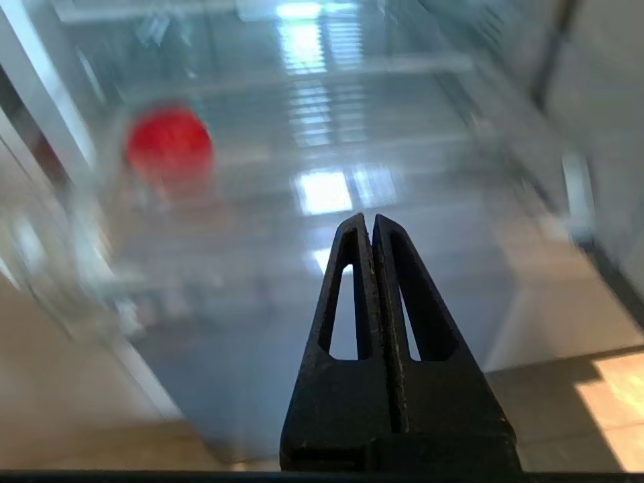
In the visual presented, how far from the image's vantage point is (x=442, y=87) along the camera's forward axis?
1.679ft

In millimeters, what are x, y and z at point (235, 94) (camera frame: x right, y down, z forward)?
(-95, -163, 479)

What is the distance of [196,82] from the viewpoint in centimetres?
46.6

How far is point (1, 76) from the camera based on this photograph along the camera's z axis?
1.374 ft

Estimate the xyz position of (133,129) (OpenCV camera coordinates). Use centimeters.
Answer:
(-20.7, -12.3, 47.9)

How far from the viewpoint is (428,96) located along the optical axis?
0.508 metres

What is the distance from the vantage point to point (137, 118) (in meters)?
0.479

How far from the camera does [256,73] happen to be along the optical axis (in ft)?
1.557

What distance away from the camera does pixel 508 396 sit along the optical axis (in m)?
1.119

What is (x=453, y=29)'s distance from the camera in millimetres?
489

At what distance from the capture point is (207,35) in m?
0.439
